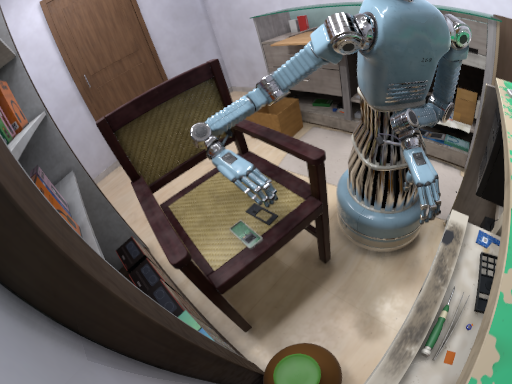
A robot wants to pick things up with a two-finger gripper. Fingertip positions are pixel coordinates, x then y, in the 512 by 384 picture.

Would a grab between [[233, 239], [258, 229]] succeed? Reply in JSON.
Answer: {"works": true}

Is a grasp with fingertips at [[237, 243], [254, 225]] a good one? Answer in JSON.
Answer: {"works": true}

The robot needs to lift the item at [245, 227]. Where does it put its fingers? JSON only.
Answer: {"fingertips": [[236, 241], [254, 227]]}

